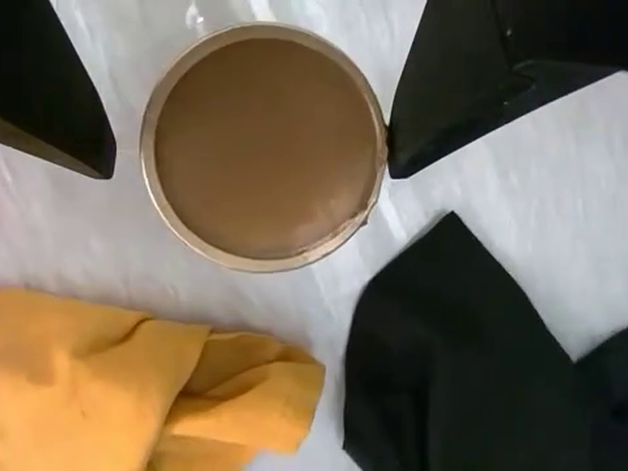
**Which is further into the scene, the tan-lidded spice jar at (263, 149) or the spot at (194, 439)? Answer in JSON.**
{"value": "spot at (194, 439)"}

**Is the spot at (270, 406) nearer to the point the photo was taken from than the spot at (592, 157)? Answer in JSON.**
{"value": true}

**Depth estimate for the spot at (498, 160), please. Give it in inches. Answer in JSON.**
{"value_in": 8.7}

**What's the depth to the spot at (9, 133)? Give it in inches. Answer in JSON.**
{"value_in": 2.9}

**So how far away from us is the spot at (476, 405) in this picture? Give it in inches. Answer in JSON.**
{"value_in": 8.2}

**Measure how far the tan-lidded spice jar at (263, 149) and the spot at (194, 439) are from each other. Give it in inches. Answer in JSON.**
{"value_in": 6.9}

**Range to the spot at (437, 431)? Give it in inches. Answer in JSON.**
{"value_in": 8.3}

